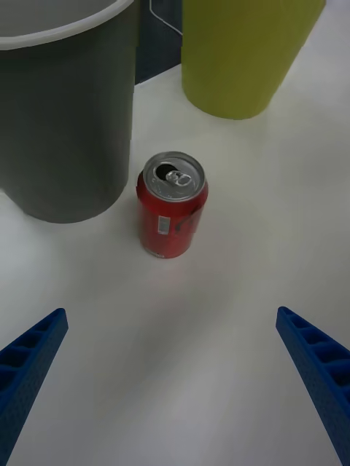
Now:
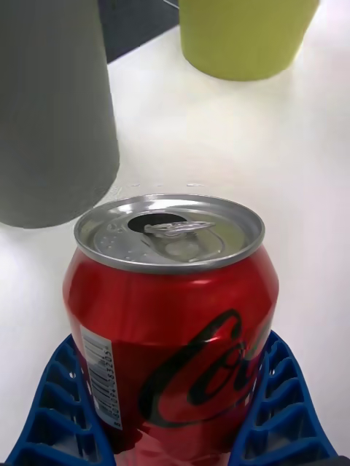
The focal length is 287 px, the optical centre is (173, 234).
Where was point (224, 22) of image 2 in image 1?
[216, 76]
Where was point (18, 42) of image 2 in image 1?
[92, 104]
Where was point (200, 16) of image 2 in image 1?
[198, 68]
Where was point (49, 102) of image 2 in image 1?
[98, 136]
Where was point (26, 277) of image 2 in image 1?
[51, 260]
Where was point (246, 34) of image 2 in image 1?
[232, 86]
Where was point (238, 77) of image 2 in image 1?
[224, 115]
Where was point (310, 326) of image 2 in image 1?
[263, 308]
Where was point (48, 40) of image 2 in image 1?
[107, 101]
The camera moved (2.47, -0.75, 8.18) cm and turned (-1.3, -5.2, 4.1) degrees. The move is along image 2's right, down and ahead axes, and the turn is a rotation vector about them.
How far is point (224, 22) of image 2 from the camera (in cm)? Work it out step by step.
Match in image 1: (216, 76)
Lens distortion: small
Without the rotation = (216, 76) rotated by (1.3, 5.2, -4.1) degrees = (232, 61)
Parallax in y = 61 - 22 = 39 px
Pixels from centre = 61 - 234 = -173 px
Depth = (focal length · move down - pixels from centre · move ahead) / parallax = (287 · (-0.75) - (-173) · 8.18) / 39 = (-215.25 - (-1415.14)) / 39 = 1199.89 / 39 = 30.8 cm
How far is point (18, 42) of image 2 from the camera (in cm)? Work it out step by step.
Match in image 1: (92, 104)
Lens distortion: small
Without the rotation = (92, 104) rotated by (1.3, 5.2, -4.1) degrees = (110, 104)
Parallax in x = 110 - 18 = 92 px
Pixels from centre = 110 - 173 = -63 px
Depth = (focal length · move right - pixels from centre · move ahead) / parallax = (287 · 2.47 - (-63) · 8.18) / 92 = (708.89 - (-515.34)) / 92 = 1224.23 / 92 = 13.3 cm
